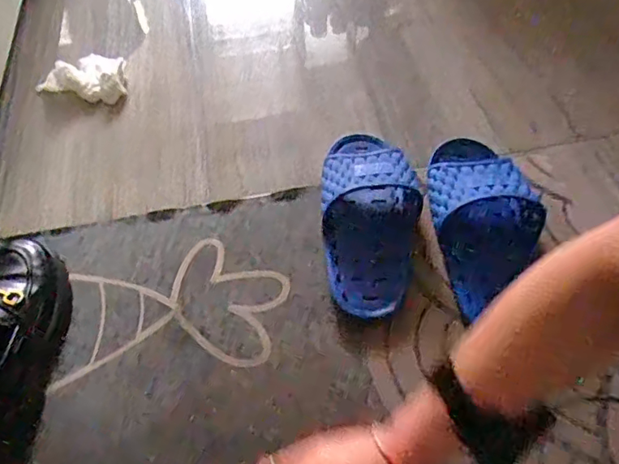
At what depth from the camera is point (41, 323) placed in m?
0.550

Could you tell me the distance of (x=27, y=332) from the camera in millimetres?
538

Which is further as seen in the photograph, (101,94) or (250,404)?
(101,94)

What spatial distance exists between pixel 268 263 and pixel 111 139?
354 mm

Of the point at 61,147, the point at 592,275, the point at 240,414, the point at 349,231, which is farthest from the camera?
the point at 61,147

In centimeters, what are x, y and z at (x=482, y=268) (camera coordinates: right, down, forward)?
(18.8, 4.0, 60.0)

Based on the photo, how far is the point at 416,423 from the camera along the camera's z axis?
17.62 inches

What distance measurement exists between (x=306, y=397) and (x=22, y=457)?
0.912ft

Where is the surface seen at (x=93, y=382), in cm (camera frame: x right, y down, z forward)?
(-22.4, 15.6, 54.6)

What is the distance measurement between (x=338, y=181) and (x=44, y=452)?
1.386 feet

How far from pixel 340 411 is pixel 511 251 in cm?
25.2

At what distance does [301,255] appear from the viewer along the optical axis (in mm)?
631

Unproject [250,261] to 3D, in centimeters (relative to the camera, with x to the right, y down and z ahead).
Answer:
(-7.0, 3.5, 63.0)

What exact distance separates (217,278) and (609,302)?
38.9 cm

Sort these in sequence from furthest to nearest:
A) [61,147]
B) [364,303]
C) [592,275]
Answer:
[61,147]
[364,303]
[592,275]

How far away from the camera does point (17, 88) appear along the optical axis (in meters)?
0.862

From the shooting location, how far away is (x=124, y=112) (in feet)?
2.676

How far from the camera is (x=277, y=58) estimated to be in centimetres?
80.8

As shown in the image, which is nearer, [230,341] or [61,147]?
[230,341]

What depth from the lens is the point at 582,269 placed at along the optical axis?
38.1cm

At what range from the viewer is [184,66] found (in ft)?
2.836

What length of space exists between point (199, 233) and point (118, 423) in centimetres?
23.8
